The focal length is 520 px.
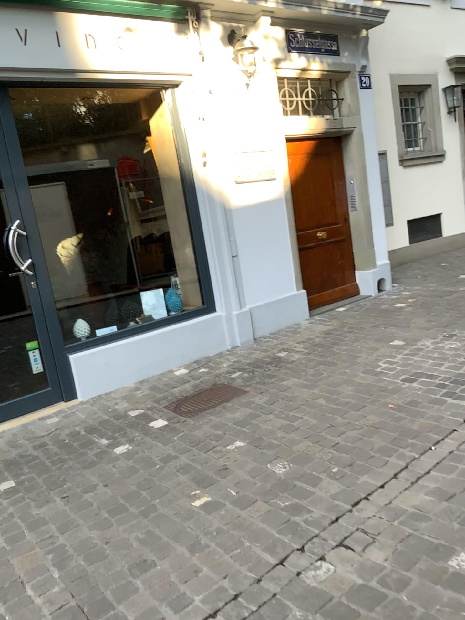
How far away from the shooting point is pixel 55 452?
3047 mm

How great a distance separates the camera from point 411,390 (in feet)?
10.3

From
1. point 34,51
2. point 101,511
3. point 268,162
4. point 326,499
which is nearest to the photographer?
point 326,499

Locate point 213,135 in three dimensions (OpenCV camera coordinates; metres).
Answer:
(-0.16, -1.46, 4.51)

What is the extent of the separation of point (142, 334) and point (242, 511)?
7.50 feet

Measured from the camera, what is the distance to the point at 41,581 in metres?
1.97

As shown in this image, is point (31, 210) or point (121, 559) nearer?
point (121, 559)

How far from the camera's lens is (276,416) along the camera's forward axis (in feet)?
10.2

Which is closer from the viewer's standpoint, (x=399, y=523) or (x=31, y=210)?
(x=399, y=523)

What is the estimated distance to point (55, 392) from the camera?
4.02m

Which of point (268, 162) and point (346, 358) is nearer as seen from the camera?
point (346, 358)

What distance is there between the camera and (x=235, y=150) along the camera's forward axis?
183 inches

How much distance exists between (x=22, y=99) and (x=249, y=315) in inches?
104

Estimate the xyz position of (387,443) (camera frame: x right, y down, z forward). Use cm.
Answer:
(78, 70, 257)

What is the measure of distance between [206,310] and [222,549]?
290 cm

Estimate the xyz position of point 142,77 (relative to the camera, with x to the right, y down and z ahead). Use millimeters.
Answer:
(-706, -1800, 4125)

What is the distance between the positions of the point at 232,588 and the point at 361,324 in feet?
10.3

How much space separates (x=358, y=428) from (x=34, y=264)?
254cm

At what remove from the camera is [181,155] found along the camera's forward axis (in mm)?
4773

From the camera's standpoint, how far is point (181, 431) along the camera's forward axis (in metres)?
3.11

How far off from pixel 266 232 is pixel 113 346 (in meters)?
1.82

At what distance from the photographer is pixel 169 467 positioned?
2688 millimetres

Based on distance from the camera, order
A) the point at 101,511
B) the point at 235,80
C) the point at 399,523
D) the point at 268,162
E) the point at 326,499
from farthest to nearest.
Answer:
1. the point at 268,162
2. the point at 235,80
3. the point at 101,511
4. the point at 326,499
5. the point at 399,523
